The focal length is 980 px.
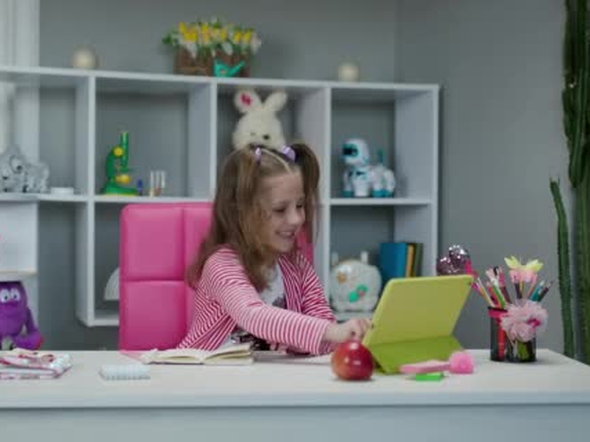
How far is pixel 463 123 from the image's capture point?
353cm

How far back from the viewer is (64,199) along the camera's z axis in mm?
3303

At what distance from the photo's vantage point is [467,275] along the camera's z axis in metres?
1.74

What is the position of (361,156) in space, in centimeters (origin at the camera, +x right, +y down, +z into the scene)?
(25, -24, 373)

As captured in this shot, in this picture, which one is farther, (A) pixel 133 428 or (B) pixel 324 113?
(B) pixel 324 113

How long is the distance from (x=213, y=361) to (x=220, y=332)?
1.08ft

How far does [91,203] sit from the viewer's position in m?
3.33

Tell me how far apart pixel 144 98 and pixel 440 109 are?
112 centimetres

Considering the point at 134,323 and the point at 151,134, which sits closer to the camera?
the point at 134,323

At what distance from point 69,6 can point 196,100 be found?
61 cm

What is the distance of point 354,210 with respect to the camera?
4.00 m

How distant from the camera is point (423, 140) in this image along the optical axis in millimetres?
3693

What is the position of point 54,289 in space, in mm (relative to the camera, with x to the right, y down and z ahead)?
(-909, 259, 3692)

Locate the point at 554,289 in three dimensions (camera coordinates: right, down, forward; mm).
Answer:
(755, 199, 2891)

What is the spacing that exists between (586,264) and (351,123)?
5.19 ft

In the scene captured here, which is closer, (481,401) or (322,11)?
(481,401)

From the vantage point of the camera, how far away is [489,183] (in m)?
3.31

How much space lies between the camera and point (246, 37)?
3590 mm

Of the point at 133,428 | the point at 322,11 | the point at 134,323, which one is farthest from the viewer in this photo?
the point at 322,11

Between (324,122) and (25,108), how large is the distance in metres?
1.10

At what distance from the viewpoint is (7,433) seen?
1.39 m

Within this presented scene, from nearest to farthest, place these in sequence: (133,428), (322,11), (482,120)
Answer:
(133,428) < (482,120) < (322,11)

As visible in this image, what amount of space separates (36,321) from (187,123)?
943 mm
